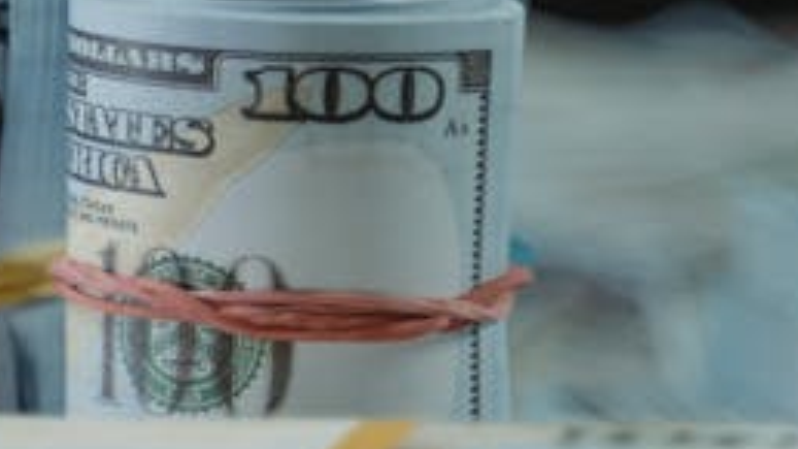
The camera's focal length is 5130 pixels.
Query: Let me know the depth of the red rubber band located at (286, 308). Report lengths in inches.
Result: I'd say 24.5 inches.
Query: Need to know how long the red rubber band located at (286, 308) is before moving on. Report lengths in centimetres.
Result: My estimate is 5.4 centimetres.
